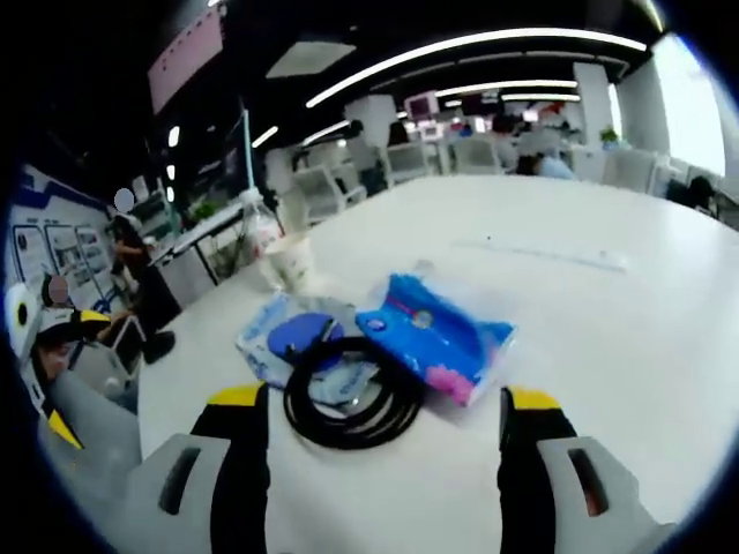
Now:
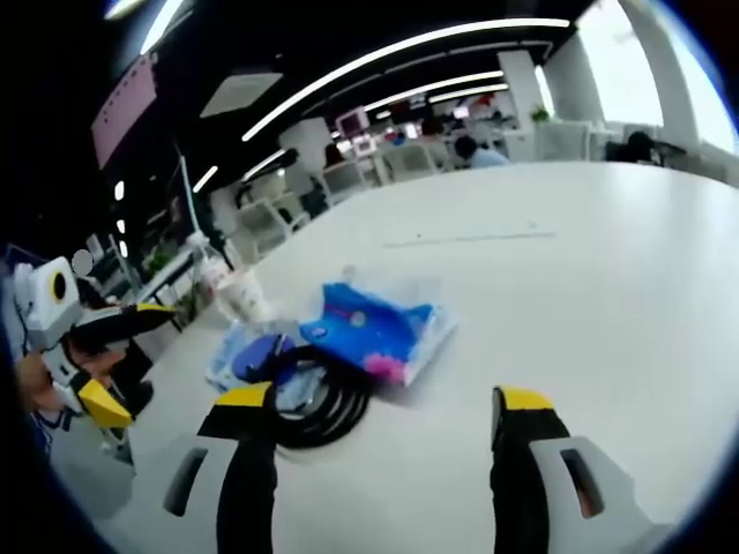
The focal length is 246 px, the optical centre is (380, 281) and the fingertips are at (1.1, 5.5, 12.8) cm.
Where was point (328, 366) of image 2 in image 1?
[381, 364]
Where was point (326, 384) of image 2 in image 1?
[377, 384]
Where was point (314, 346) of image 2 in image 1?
[369, 339]
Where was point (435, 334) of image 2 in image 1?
[506, 356]
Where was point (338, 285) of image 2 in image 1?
[408, 279]
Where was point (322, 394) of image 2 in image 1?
[371, 394]
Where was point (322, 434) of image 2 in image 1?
[364, 438]
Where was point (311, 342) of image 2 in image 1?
[365, 333]
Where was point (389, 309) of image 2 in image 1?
[461, 318]
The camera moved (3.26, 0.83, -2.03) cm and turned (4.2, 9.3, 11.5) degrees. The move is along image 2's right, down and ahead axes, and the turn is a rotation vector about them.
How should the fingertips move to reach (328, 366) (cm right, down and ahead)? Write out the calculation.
Same point in image 1: (381, 364)
Lens distortion: too large to triangulate
Depth ≈ 20.5 cm
Right of the camera ≈ -4.6 cm
Down from the camera ≈ 7.5 cm
From the fingertips = (right, down, depth) − fingertips = (-4.6, 7.5, 20.5) − (1.1, 5.5, 12.8) = (-5.7, 2.0, 7.7) cm
Would closing now pinch that exact spot? no
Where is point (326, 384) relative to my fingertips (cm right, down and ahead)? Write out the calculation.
Same point in image 1: (377, 384)
Lens distortion: too large to triangulate
Depth ≈ 19.1 cm
Right of the camera ≈ -4.6 cm
Down from the camera ≈ 8.8 cm
From the fingertips = (right, down, depth) − fingertips = (-4.6, 8.8, 19.1) − (1.1, 5.5, 12.8) = (-5.7, 3.3, 6.3) cm
Would closing now pinch that exact spot? no
